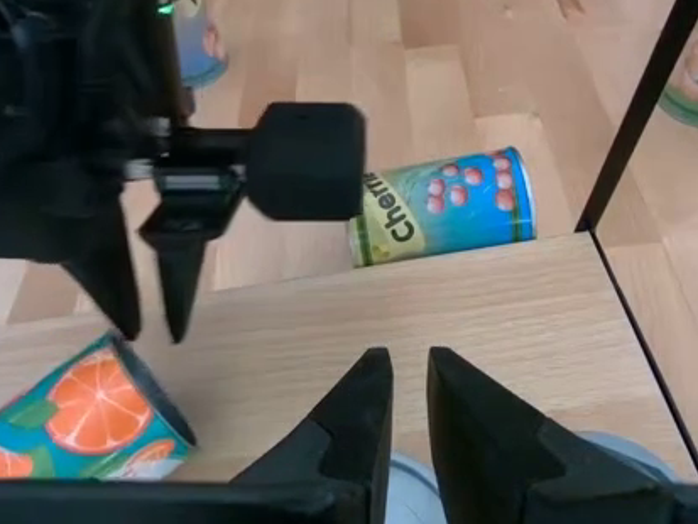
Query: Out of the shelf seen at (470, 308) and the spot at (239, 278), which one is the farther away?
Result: The spot at (239, 278), by depth.
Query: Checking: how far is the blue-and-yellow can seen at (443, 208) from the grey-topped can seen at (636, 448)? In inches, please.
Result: Roughly 5.7 in in a straight line.
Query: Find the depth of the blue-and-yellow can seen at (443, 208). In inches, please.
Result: I'd estimate 11.3 in.
